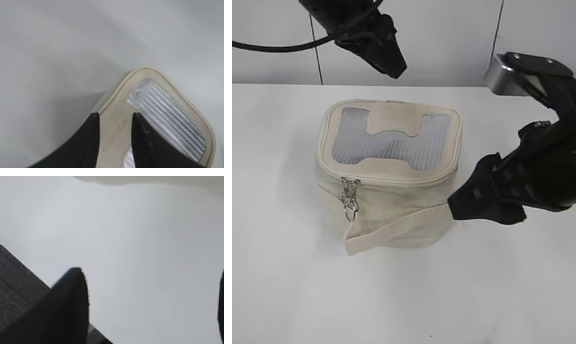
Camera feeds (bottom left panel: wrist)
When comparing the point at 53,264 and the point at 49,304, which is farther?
the point at 53,264

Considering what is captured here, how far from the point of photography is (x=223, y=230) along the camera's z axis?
0.244 meters

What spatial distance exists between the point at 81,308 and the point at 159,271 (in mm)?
159

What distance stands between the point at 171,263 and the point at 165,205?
4.4 cm

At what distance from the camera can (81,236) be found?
0.307 m

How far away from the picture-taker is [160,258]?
0.876ft

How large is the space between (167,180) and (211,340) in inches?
4.65

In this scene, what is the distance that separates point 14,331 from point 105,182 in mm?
224

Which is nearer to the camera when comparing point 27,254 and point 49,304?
point 49,304

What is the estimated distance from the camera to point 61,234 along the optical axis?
1.039ft

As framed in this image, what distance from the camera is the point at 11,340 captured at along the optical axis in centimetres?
8.3

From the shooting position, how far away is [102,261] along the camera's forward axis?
29.4cm

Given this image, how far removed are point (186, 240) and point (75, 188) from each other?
0.367 feet

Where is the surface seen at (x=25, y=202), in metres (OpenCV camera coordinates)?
(-0.079, -0.053, 0.340)

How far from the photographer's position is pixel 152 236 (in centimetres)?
27.1

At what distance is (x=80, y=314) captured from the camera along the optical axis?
113 millimetres

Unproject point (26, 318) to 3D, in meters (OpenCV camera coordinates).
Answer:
(-0.020, 0.014, 0.091)

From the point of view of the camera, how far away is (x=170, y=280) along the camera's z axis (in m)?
0.262

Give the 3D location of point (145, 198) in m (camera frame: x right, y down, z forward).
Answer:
(0.025, -0.047, 0.275)

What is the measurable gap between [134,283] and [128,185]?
0.252 feet

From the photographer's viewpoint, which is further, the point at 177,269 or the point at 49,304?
the point at 177,269
